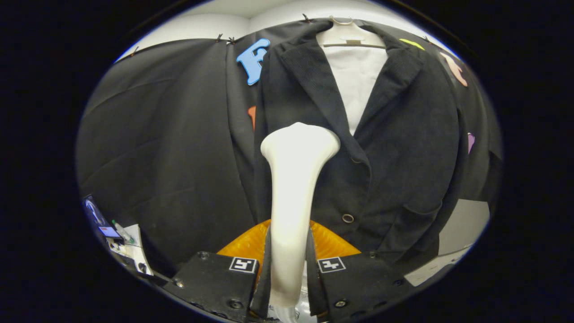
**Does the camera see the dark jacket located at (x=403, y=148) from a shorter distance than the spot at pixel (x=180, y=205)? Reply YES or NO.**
YES

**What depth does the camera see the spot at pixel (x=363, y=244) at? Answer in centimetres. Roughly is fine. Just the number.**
22

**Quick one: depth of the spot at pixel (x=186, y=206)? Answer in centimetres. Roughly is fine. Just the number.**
69

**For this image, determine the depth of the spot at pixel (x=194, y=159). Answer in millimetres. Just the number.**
700

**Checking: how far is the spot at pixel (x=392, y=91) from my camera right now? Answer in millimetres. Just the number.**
136

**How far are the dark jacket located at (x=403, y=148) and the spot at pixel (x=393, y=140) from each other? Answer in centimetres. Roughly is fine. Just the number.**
2

